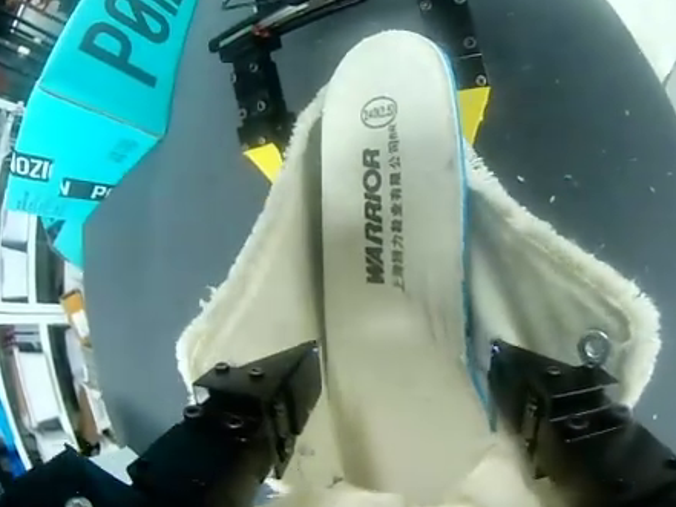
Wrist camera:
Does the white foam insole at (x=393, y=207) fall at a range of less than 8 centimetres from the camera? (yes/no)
No
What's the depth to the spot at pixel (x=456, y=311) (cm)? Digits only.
9.8
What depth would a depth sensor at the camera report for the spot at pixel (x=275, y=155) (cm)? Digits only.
14.6
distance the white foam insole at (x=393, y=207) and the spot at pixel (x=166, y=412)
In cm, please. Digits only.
28.9
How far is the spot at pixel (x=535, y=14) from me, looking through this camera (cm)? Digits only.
12.8
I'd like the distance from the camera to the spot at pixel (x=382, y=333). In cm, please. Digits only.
11.0
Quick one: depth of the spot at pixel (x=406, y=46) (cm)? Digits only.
10.3
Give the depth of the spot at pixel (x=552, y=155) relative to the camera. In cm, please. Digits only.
12.6
